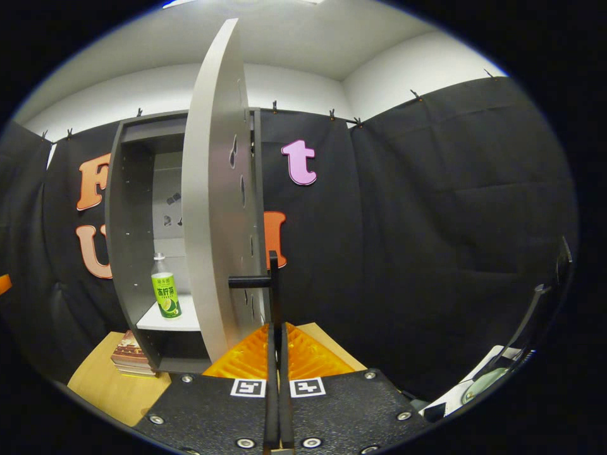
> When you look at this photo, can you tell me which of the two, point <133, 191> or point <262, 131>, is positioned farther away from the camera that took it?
Point <262, 131>
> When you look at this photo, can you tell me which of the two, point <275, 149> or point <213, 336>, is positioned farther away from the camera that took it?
Point <275, 149>
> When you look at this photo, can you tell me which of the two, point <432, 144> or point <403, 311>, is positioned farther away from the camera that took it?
Point <403, 311>
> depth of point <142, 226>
53 cm
